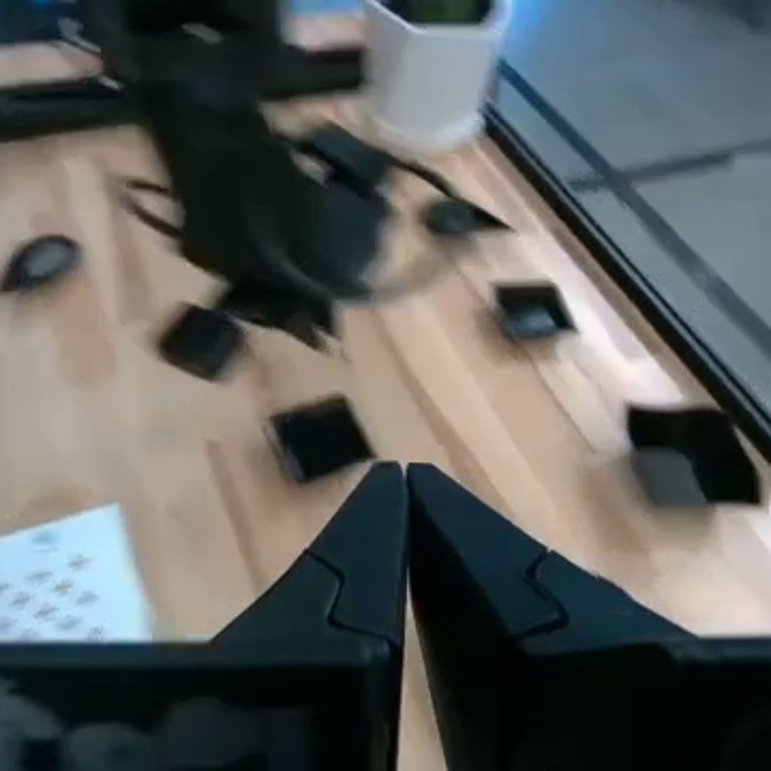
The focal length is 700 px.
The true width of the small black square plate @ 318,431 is 63 millimeters.
